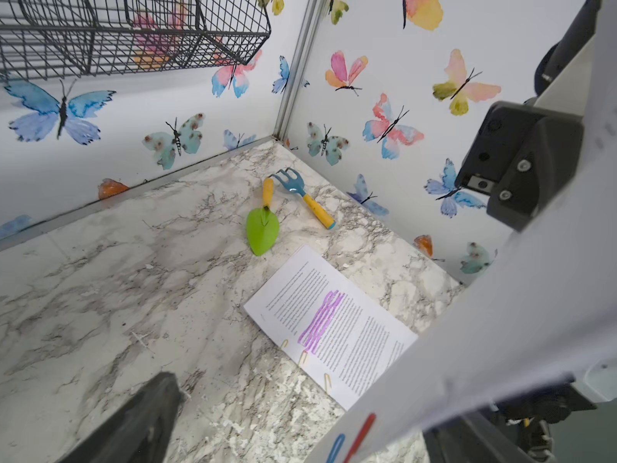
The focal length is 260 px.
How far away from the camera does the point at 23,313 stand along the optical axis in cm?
30.7

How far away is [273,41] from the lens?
62.5 centimetres

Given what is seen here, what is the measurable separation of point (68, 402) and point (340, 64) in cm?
81.5

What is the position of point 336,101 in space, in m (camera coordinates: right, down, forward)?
(0.076, -0.342, 0.745)

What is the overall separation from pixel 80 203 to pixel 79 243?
100 millimetres

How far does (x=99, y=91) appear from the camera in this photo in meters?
0.378

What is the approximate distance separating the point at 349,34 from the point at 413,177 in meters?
0.374

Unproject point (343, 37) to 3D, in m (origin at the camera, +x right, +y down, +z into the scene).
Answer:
(0.085, -0.455, 0.668)

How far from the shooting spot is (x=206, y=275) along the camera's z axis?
0.439 meters

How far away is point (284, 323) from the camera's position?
0.443m

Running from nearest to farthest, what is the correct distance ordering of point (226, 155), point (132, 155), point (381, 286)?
point (132, 155), point (381, 286), point (226, 155)

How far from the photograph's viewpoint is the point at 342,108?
744mm

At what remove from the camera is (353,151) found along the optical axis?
30.80 inches

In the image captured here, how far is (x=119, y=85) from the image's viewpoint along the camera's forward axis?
1.302ft

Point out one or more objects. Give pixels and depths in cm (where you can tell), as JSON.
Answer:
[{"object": "blue paperclip", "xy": [335, 447]}, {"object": "green trowel", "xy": [262, 225], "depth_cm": 53.4}, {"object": "purple-highlighted document", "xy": [332, 332], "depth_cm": 46.9}, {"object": "blue rake", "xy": [303, 197], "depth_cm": 65.3}]

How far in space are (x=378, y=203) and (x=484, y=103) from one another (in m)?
0.328

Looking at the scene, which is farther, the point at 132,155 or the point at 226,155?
the point at 226,155

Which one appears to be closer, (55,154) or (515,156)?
(515,156)
